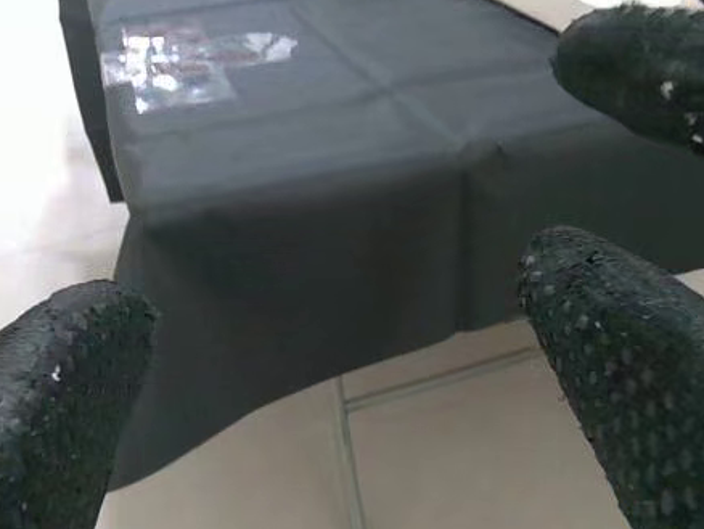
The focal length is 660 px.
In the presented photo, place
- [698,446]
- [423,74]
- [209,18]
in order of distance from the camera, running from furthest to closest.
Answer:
1. [209,18]
2. [423,74]
3. [698,446]

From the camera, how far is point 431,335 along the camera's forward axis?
0.353 m

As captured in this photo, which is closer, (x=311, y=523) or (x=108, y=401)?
(x=108, y=401)

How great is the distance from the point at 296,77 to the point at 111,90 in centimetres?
10.7

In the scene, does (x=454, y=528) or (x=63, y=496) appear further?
(x=454, y=528)

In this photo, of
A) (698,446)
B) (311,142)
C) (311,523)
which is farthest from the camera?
(311,523)

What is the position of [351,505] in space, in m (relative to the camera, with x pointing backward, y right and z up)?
(-0.797, -0.002, -0.289)

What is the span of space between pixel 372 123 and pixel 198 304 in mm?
126

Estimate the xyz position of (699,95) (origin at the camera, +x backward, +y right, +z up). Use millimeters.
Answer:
(-123, 63, 31)

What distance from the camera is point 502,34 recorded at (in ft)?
1.385

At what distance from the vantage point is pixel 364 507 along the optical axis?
0.857 m

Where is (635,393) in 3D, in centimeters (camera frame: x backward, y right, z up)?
(-7.6, 3.2, -1.4)

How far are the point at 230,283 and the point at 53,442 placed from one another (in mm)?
226

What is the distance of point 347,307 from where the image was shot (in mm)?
321

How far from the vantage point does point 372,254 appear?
0.312 meters

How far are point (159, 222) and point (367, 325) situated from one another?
11.7cm

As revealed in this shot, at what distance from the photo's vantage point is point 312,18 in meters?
0.454

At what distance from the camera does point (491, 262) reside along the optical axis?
0.339m

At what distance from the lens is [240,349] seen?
1.006ft

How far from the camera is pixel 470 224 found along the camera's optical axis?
323mm

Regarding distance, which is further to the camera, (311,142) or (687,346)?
(311,142)

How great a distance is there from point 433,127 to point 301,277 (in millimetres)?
99

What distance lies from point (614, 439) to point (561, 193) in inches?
10.52
